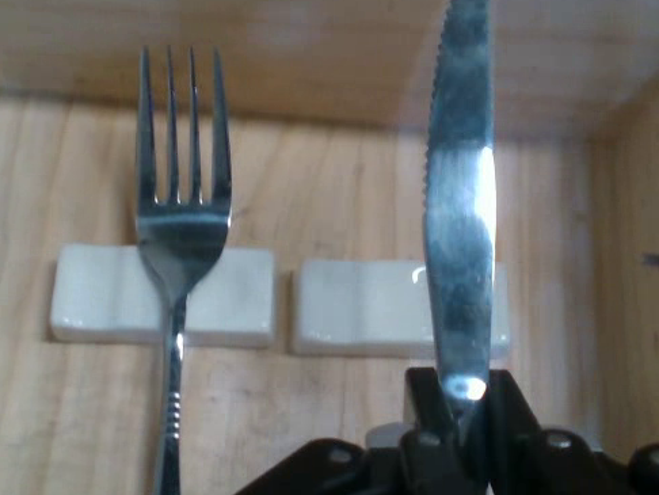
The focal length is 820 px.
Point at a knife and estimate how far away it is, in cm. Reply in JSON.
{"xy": [463, 214], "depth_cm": 17.2}
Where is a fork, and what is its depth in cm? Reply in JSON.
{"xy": [181, 214], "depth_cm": 27.8}
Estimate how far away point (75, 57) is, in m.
0.30
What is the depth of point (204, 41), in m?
0.28
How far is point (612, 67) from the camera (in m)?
0.29
